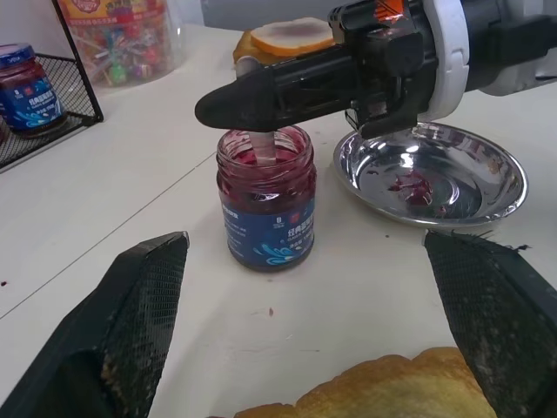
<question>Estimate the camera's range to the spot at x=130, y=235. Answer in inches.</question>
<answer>9.8 in</answer>
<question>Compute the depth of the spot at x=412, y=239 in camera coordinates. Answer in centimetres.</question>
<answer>23.8 cm</answer>
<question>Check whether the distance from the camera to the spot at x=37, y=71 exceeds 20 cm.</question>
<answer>yes</answer>
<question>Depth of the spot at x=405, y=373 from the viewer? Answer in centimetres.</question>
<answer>14.7 cm</answer>
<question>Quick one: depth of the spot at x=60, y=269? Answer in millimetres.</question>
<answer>229 mm</answer>
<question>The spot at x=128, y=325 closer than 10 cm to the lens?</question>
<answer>yes</answer>
